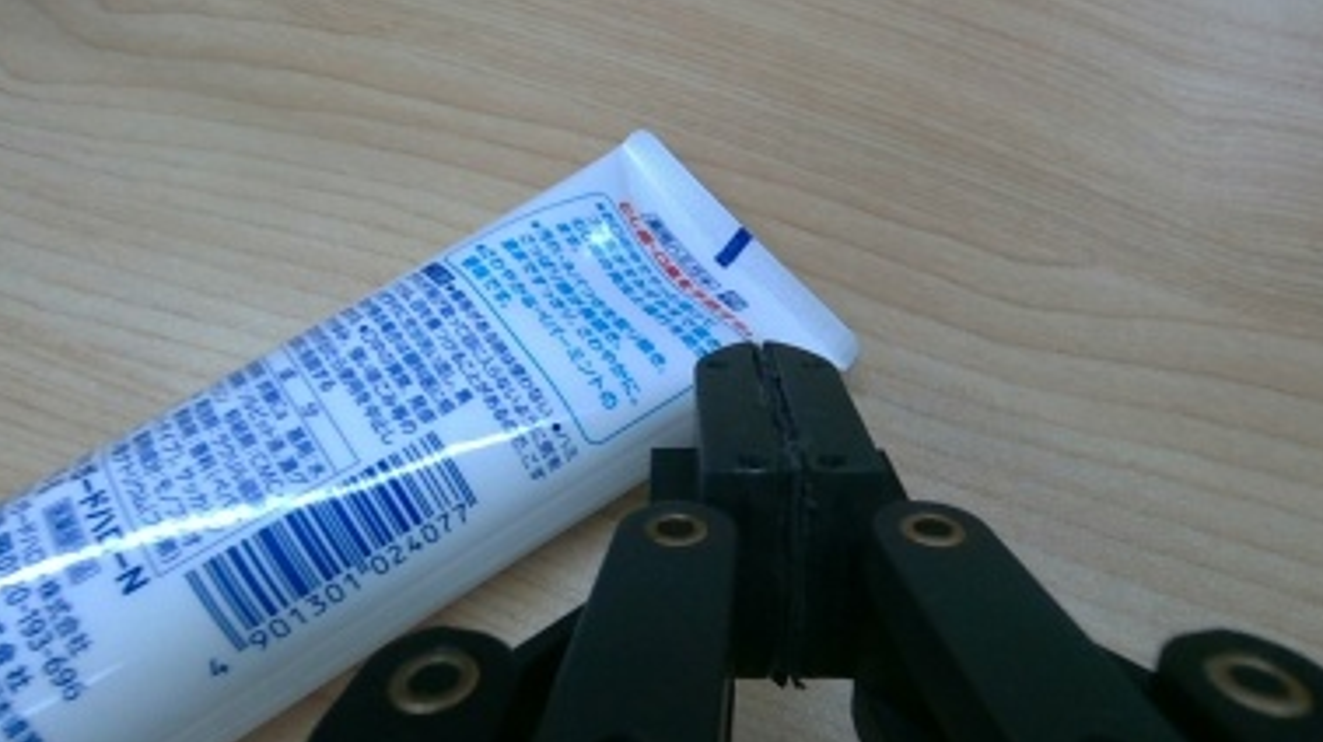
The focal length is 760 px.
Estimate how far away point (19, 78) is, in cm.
16.6
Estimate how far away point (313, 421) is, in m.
0.099
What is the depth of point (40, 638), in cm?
8.2
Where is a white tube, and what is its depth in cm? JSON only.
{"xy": [197, 572], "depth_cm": 8.8}
